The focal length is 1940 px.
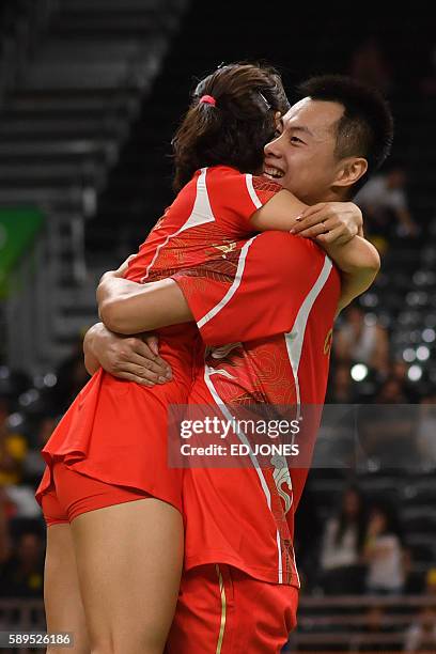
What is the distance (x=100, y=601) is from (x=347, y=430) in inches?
257

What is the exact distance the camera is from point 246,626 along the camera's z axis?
4318 mm

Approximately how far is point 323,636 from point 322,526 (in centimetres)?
156

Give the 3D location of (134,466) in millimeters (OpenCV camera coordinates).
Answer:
(-186, 309, 4300)

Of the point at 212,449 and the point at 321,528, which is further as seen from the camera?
the point at 321,528

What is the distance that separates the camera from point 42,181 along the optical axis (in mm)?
18302

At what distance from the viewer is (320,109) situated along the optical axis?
15.2 feet

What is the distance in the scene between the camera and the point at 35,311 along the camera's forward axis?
1406 centimetres

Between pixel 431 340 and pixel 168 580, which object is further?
pixel 431 340

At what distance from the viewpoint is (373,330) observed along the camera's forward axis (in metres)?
12.5

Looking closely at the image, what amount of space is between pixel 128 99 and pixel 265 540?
1574cm

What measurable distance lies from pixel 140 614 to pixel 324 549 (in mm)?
6329

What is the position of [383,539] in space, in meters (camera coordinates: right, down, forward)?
(0.89, 1.14, 10.43)

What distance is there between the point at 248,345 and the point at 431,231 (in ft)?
40.3

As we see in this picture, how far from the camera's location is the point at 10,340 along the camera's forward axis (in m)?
14.1

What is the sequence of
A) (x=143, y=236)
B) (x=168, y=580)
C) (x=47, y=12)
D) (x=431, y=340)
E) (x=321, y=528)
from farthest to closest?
(x=47, y=12) > (x=143, y=236) > (x=431, y=340) > (x=321, y=528) > (x=168, y=580)

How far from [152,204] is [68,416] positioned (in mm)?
12843

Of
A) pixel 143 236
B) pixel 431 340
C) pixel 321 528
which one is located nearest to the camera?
pixel 321 528

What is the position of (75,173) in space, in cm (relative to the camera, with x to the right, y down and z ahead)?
(-135, -145, 1837)

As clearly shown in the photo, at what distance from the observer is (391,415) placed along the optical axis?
1054cm

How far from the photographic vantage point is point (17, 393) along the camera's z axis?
13.9 meters

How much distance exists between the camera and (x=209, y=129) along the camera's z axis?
4.58m

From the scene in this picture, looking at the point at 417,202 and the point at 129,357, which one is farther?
the point at 417,202
